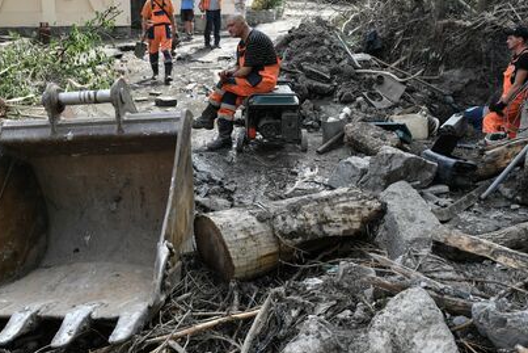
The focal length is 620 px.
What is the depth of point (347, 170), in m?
5.621
